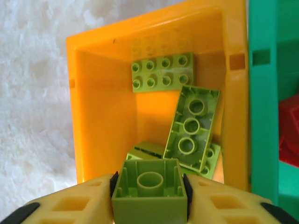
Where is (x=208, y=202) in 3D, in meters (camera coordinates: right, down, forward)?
(0.020, 0.031, 0.063)

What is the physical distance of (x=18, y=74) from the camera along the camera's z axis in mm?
316

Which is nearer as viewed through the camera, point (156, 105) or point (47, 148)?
point (156, 105)

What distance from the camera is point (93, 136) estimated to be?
149mm

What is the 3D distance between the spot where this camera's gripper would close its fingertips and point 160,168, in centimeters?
0.9

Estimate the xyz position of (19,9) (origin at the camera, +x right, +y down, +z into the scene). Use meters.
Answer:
(-0.210, -0.170, 0.295)

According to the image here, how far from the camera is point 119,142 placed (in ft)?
0.58

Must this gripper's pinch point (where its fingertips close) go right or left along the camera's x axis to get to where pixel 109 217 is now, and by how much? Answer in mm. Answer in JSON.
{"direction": "left", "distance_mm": 17}

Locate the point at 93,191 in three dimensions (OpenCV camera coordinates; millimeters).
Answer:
(-22, 30, 71)

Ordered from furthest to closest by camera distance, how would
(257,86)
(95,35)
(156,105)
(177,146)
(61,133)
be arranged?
(61,133) > (156,105) > (177,146) > (95,35) > (257,86)

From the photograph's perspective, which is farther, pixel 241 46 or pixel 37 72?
pixel 37 72

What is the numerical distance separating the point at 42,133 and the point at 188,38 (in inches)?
10.87

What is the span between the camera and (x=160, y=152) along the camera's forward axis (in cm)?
16.6

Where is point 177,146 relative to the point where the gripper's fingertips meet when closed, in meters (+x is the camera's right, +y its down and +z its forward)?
(0.022, -0.008, 0.059)

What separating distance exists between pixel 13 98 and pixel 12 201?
21.5 cm

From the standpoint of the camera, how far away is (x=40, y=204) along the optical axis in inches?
2.44

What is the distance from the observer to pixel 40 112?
29.5 centimetres

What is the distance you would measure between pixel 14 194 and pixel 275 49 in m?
0.47

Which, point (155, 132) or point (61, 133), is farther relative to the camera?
point (61, 133)

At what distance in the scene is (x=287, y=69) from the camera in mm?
135

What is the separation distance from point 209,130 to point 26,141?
325 millimetres

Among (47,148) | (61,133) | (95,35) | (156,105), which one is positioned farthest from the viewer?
(47,148)

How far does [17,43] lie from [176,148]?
32.7 centimetres

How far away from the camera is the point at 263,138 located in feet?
0.27

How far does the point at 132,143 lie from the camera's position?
194mm

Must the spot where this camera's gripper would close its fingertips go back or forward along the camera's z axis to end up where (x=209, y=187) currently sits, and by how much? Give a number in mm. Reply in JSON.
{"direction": "back", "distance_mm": 19}

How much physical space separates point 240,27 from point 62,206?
106 millimetres
